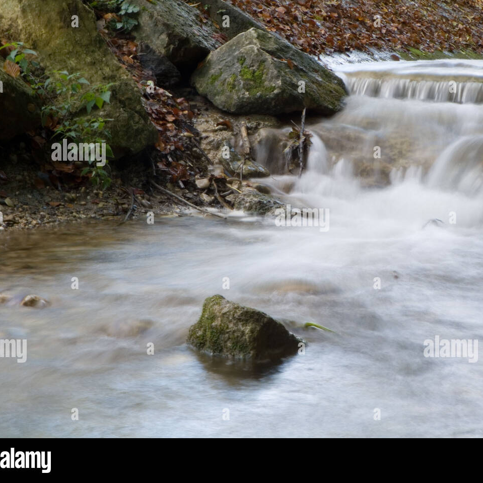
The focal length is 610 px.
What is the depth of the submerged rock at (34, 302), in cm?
386.7
